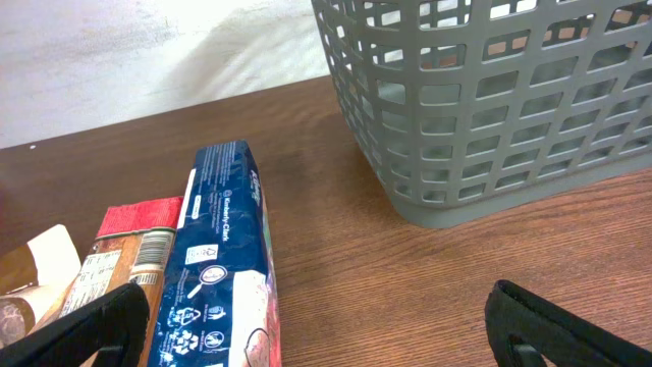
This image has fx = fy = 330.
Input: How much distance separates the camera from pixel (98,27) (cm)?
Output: About 49.9 cm from the camera.
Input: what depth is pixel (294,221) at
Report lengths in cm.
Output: The camera is 33.2 cm from pixel (294,221).
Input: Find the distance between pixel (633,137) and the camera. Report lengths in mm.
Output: Somewhere near 266 mm.
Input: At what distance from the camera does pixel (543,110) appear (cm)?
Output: Depth: 22.9 cm.
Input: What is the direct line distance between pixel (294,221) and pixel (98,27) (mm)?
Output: Approximately 453 mm.
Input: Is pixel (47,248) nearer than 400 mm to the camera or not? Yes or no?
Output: yes
